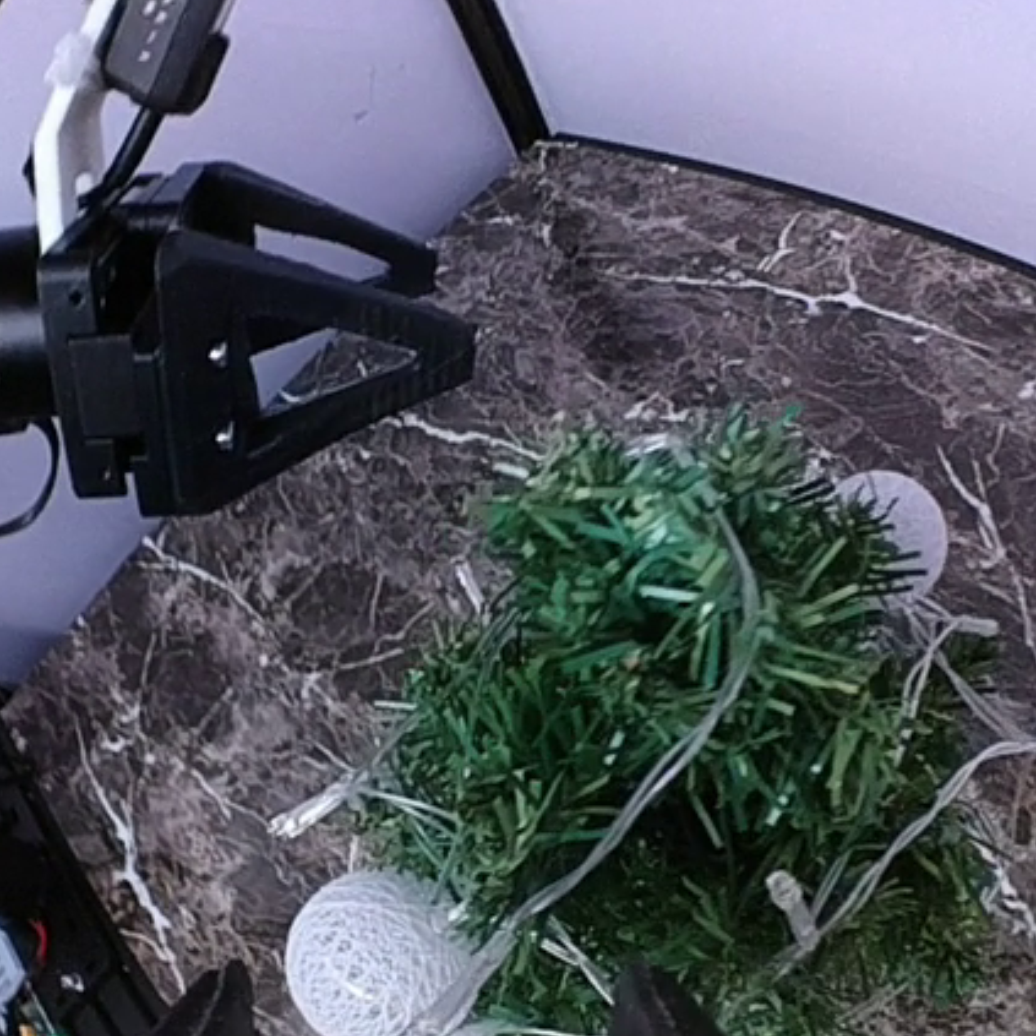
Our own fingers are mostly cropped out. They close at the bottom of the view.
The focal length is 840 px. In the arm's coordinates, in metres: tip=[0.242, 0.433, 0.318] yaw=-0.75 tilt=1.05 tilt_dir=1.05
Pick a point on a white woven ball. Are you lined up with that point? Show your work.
White woven ball: pixel (373, 951)
Where the gripper would land if lowered straight down: (689, 1030)
Error right in the picture ≈ -0.050 m
Error up in the picture ≈ 0.019 m
Picture right, in the arm's axes = (cos(yaw), sin(yaw)) = (cos(-0.75), sin(-0.75)) = (0.732, -0.682)
Picture up, in the arm's axes = (-sin(yaw), cos(yaw)) = (0.682, 0.732)
Move = error right × picture right + error up × picture up = -0.050 × (0.732, -0.682) + 0.019 × (0.682, 0.732) = (-0.024, 0.048) m
Goal = tip + move = (0.242, 0.433) + (-0.024, 0.048) = (0.218, 0.481) m
Length of the move = √((-0.024)² + 0.048²) = 0.054 m
Lined up (within 0.02 m)? 0.054 ≥ 0.02, so no
